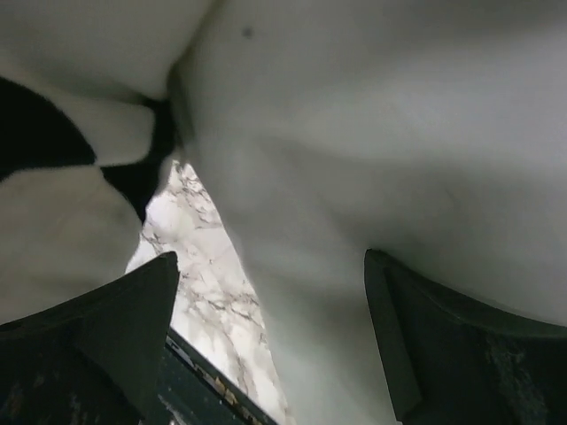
Q1. Give the depth of the surface at (423, 246) relative to the camera. [mm] No need to be exact. Answer in JSON.
A1. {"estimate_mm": 129}

Q2. How far from the camera would you say the surface at (121, 325) is in mm? No need to be exact. Answer in JSON.
A2. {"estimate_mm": 96}

Q3. Based on this photo, what's the distance between the surface at (533, 156) and the surface at (121, 325) in mm? No need to be exact. Answer in JSON.
A3. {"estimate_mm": 127}

Q4. Assess if the surface at (457, 103) is at a larger distance from the camera than the surface at (454, 379). Answer in JSON.
A4. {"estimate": true}

Q5. I want to know how far the surface at (423, 246) is from the surface at (454, 379). [mm] No need to be exact. Answer in JSON.
A5. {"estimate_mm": 64}

Q6. In three-dimensional space, how far apart are the surface at (457, 103) and the surface at (302, 117) in mm? No need to be exact. Answer in JSON.
A6. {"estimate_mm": 57}

Q7. Let me know the depth of the surface at (302, 117). [mm] No need to be exact. Answer in JSON.
A7. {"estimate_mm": 139}

